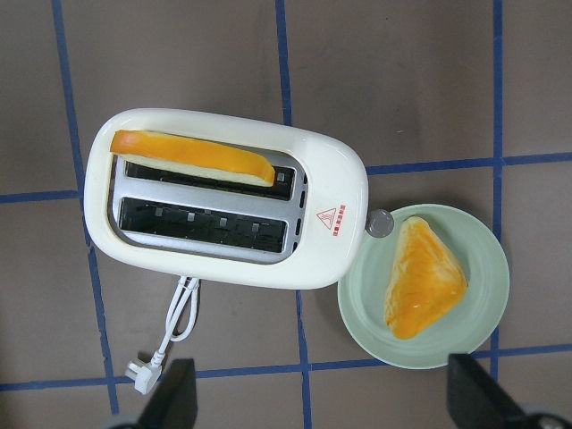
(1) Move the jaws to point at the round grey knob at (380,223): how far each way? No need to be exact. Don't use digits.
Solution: Six centimetres to the right, three centimetres up.
